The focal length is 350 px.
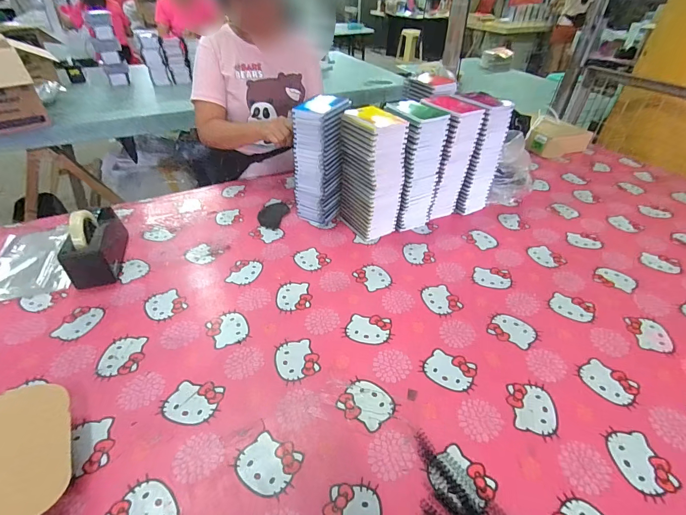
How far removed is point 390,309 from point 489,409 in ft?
0.808

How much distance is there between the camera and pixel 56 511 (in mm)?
430

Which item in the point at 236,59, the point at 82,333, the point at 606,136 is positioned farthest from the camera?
the point at 606,136

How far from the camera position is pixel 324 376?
0.584 metres

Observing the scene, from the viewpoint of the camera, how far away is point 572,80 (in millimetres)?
1498

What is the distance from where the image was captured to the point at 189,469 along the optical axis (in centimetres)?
47.3

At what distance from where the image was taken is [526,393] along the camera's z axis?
56.3 cm

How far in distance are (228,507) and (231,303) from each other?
36.2cm

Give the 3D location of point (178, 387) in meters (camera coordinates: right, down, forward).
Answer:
(-0.268, 0.211, 0.565)

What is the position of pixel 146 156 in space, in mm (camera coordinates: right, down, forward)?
(-1308, -672, 2305)

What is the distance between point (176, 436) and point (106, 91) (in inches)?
91.31

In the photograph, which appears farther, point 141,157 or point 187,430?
point 141,157

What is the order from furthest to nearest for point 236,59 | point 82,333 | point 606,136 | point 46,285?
point 606,136 → point 236,59 → point 46,285 → point 82,333

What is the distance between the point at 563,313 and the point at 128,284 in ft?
2.993

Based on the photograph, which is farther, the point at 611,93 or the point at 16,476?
the point at 611,93

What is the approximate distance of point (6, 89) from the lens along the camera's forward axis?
1.357m

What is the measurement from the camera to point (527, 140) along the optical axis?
4.406 ft

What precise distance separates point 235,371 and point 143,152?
7.361 ft

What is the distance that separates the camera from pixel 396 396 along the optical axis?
1.827 feet

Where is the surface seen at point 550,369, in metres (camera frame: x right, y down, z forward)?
(0.359, 0.193, 0.599)

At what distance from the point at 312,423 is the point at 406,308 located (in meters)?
0.292

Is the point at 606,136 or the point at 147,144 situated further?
the point at 147,144

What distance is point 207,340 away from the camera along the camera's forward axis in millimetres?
638
